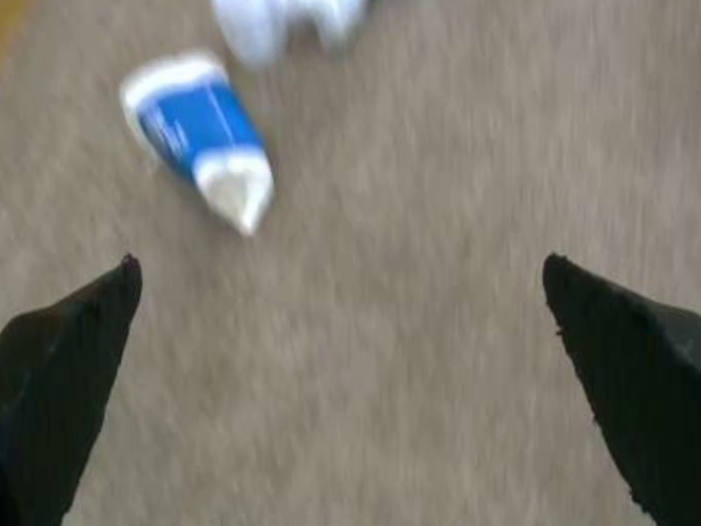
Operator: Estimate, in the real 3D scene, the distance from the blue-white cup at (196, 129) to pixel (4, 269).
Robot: 286 mm.
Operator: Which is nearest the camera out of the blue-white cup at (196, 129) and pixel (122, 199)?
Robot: The blue-white cup at (196, 129).
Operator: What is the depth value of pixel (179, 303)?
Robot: 428 mm.
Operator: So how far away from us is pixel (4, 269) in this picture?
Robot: 493 mm.
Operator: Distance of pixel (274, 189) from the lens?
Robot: 422 mm.
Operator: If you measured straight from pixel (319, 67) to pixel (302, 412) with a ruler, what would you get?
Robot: 225 mm.
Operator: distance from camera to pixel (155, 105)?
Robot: 389 mm.
